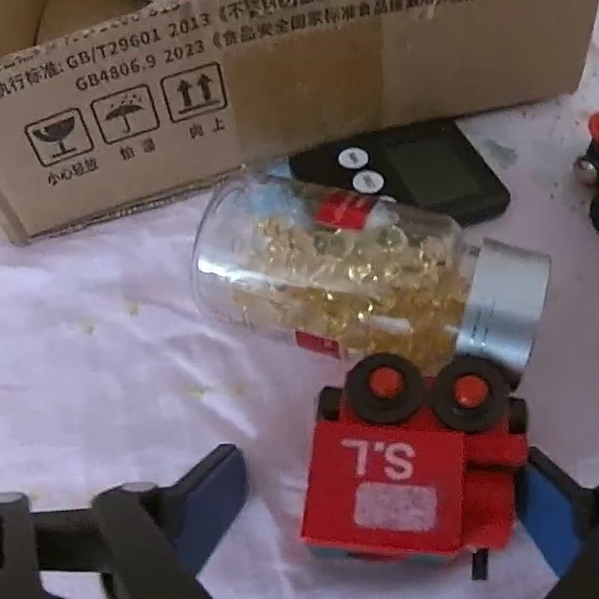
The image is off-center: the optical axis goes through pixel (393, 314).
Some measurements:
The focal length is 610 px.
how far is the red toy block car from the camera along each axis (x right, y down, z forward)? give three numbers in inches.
0.3, 1.3, 5.1
